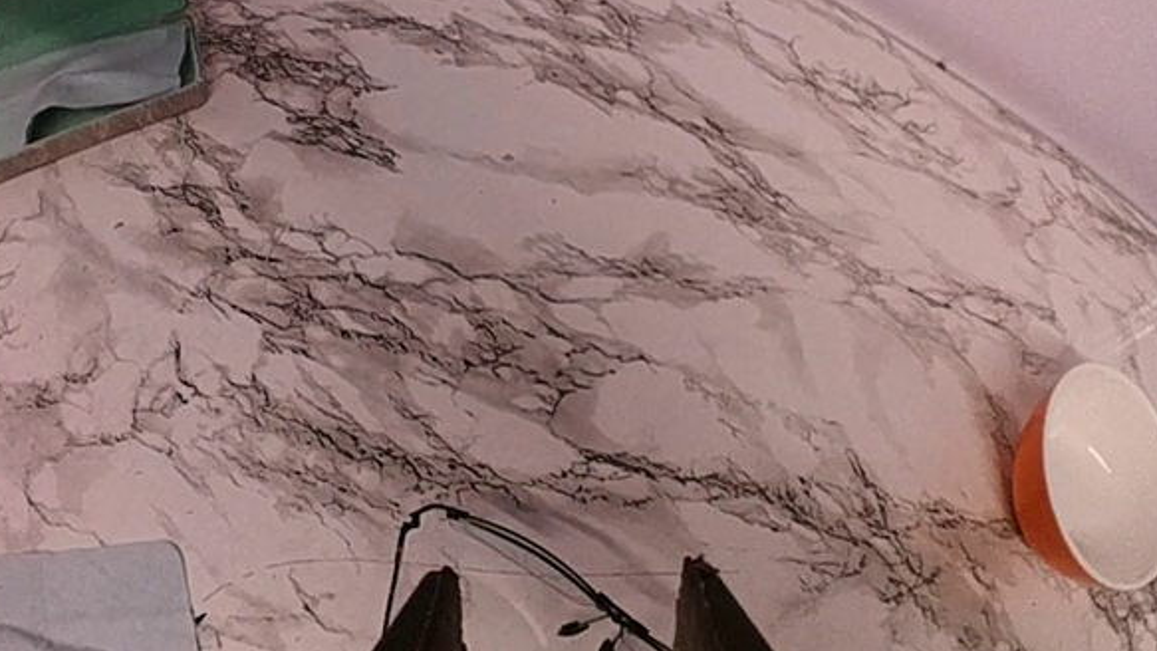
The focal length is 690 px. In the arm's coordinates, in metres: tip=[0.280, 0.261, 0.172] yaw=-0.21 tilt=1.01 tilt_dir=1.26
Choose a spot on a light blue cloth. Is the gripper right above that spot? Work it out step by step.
Light blue cloth: at (68, 642)
Where the gripper would land: (498, 619)
Error right in the image ≈ -0.173 m
Error up in the image ≈ -0.033 m
Image right, in the arm's axes = (cos(yaw), sin(yaw)) = (cos(-0.21), sin(-0.21)) = (0.978, -0.208)
Image up, in the arm's axes = (-sin(yaw), cos(yaw)) = (0.208, 0.978)
Move = error right × image right + error up × image up = -0.173 × (0.978, -0.208) + (-0.033) × (0.208, 0.978) = (-0.176, 0.004) m
Target = tip + move = (0.280, 0.261) + (-0.176, 0.004) = (0.104, 0.265) m
Distance to move = √((-0.176)² + 0.004²) = 0.176 m
Lined up (within 0.02 m)? 0.176 ≥ 0.02, so no
